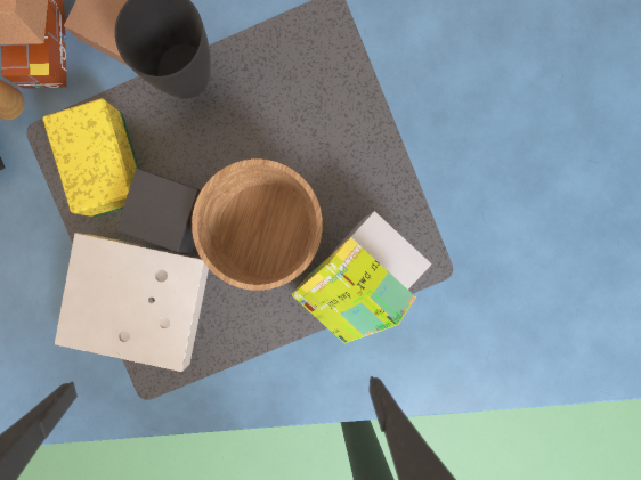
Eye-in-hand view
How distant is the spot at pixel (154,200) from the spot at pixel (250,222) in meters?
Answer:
Around 0.087 m
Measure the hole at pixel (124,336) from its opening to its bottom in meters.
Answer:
Around 0.004 m
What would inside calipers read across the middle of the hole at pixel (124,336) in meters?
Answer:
Around 0.010 m
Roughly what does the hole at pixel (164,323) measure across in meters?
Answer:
Around 0.010 m
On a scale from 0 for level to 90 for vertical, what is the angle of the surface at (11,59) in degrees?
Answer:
Around 0 degrees
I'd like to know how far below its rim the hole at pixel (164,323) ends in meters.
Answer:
Around 0.003 m
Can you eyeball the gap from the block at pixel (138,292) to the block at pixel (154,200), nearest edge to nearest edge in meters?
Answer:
Around 0.004 m
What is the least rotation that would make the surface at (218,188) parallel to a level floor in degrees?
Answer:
Around 88 degrees
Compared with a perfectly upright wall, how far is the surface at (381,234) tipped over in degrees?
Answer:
Around 90 degrees
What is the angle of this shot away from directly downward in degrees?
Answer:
Around 3 degrees
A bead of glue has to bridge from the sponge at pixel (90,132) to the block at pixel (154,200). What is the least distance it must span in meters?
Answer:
Around 0.005 m
